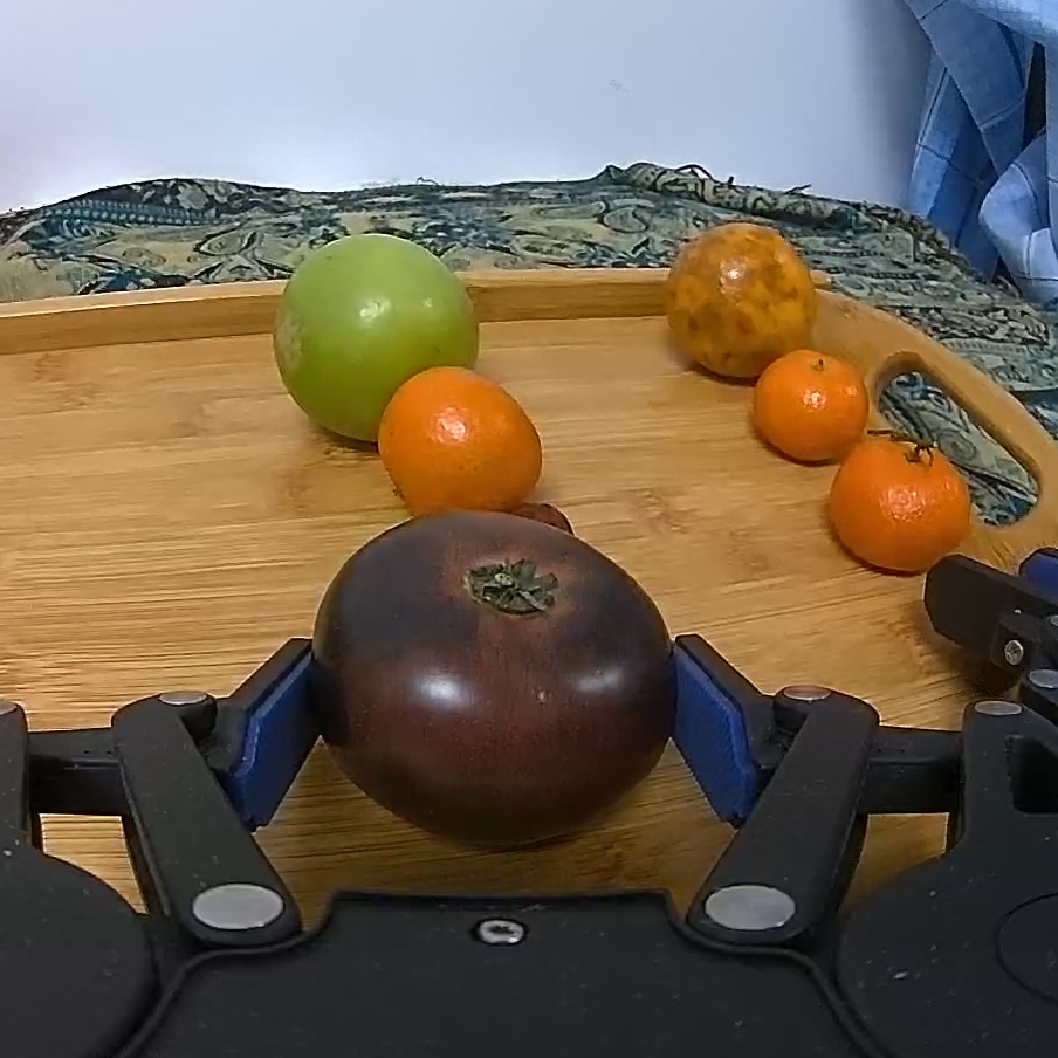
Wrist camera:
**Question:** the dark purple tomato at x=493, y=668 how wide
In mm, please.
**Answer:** approx. 57 mm

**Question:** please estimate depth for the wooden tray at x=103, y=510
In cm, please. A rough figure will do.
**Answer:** approx. 23 cm

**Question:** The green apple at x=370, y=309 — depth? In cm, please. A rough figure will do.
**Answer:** approx. 23 cm

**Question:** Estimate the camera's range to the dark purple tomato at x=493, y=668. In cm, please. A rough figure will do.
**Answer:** approx. 13 cm

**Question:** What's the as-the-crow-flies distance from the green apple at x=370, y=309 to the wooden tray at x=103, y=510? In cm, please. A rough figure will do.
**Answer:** approx. 9 cm

